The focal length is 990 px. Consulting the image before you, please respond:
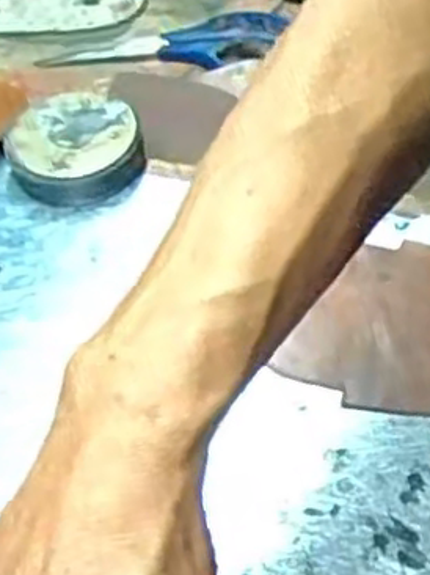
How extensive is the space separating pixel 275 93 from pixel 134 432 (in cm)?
12.0

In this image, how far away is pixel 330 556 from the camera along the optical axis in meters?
0.416

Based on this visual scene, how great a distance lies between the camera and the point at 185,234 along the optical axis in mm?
326

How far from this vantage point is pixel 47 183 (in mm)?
574

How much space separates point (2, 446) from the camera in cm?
47.3

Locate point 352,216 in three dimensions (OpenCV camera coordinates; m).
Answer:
(0.047, -0.024, 0.333)

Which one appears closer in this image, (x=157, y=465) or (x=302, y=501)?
(x=157, y=465)

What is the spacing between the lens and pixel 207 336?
309mm

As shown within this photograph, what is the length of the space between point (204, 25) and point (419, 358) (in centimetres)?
35.1

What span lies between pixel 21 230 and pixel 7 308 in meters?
0.060

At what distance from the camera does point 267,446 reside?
0.456m

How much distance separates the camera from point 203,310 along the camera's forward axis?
31.0 centimetres

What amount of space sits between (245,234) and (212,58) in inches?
15.72

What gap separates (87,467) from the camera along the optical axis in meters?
0.306

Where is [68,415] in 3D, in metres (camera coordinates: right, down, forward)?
(-0.047, 0.041, 0.321)

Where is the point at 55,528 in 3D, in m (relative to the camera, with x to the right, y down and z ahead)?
(-0.048, 0.073, 0.302)

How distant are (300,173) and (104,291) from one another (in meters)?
0.244

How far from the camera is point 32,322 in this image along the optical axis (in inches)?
20.62

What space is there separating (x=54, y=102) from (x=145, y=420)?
13.27 inches

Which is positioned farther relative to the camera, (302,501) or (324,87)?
(302,501)
